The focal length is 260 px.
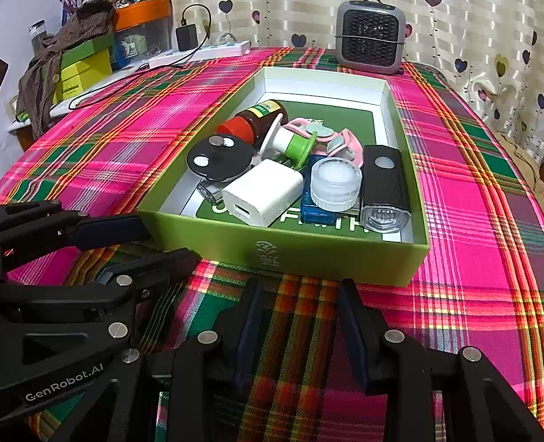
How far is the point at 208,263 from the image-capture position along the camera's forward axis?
143mm

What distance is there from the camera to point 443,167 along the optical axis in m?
0.19

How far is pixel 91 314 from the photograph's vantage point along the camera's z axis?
0.08 metres

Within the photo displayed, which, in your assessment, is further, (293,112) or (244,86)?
(293,112)

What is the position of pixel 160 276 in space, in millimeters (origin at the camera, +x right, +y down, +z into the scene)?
(-53, 26, 115)

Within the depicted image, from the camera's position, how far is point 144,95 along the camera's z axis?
0.37 metres

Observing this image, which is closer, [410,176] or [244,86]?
[410,176]

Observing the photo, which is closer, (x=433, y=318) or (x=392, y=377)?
(x=392, y=377)

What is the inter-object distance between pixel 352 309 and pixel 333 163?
0.264 feet

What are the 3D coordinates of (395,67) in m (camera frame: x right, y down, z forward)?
(0.205, -0.265, 0.361)

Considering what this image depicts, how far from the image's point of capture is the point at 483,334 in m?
0.10

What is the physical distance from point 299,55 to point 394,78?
212 millimetres

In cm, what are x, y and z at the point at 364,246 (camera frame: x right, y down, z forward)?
(3.8, 1.1, 10.5)

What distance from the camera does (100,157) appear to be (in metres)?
0.24

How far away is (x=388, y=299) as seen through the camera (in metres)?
0.12

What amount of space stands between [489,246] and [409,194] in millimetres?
74

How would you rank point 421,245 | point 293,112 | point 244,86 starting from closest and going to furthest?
point 421,245, point 244,86, point 293,112

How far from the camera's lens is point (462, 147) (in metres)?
0.21

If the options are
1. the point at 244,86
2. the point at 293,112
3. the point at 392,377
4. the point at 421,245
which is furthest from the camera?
the point at 293,112

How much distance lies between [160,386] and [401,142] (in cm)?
19.7

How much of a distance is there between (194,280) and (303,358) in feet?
0.23

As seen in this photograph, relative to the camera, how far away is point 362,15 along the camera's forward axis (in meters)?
0.31

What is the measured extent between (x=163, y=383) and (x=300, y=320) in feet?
0.23
